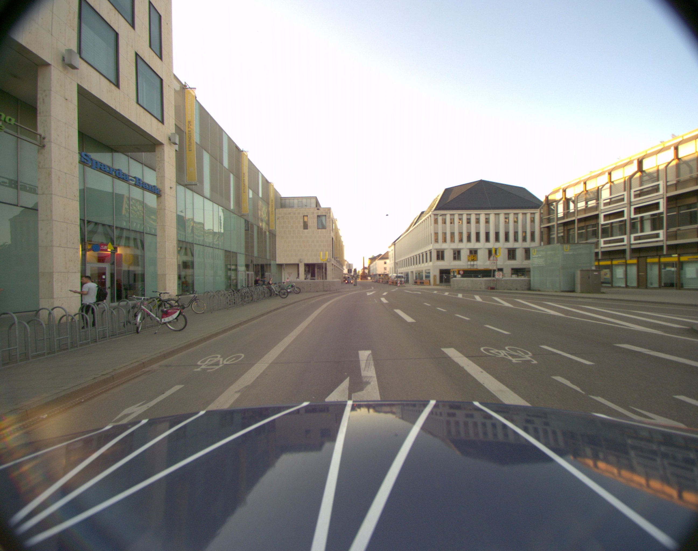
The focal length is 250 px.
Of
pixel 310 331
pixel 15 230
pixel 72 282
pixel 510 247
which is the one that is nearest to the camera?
pixel 310 331

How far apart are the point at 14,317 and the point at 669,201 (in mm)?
43208

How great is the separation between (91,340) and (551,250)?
95.0 ft

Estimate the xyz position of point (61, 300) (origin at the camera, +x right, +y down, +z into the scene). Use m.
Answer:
(-10.38, 0.80, 8.82)

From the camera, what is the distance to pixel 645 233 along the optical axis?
21.9 metres

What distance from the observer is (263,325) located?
8788mm

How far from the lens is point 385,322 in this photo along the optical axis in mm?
8535

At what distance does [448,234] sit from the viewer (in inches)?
1708

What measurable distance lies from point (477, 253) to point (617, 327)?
40.4 m

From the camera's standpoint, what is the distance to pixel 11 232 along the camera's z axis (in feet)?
32.5

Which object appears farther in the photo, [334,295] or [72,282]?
[334,295]

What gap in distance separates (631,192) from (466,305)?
982 inches

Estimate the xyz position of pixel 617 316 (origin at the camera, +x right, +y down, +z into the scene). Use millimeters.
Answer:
(9433, 1356, 8649)

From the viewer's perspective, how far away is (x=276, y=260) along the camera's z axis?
4377 centimetres

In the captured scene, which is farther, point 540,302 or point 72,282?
point 540,302

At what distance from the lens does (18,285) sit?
10.1 meters

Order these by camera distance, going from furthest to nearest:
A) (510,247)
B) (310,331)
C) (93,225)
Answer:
1. (510,247)
2. (93,225)
3. (310,331)

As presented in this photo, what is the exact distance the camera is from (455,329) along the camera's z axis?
7.06m

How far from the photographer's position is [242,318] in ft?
32.3

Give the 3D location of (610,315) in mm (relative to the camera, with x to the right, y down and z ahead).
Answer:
(9559, 1351, 8995)

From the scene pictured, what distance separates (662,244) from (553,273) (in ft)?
30.3

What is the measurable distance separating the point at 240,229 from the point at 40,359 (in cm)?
2718

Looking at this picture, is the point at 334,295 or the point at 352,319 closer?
the point at 352,319
